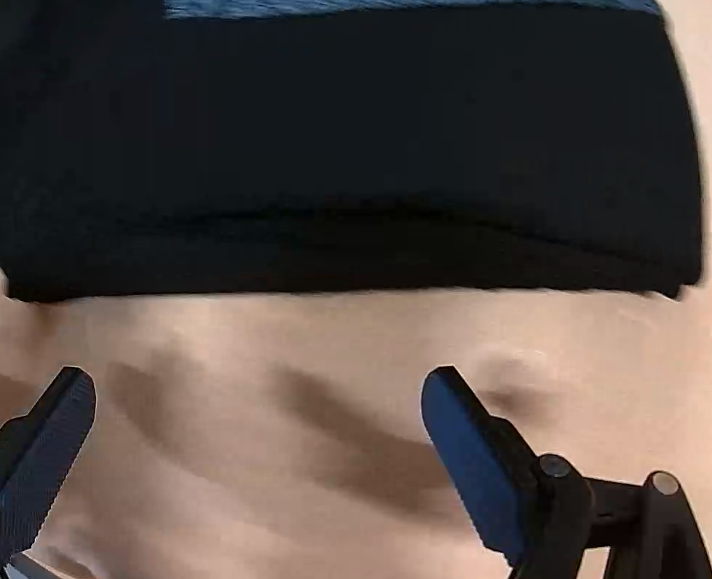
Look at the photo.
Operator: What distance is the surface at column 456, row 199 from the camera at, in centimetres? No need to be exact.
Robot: ~17 centimetres
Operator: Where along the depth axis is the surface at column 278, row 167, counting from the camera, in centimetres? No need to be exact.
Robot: ~18 centimetres
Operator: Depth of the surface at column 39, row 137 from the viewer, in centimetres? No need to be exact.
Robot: ~19 centimetres
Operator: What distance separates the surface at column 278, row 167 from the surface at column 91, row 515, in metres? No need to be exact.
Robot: ~0.22 metres
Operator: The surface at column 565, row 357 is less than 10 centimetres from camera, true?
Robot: Nope
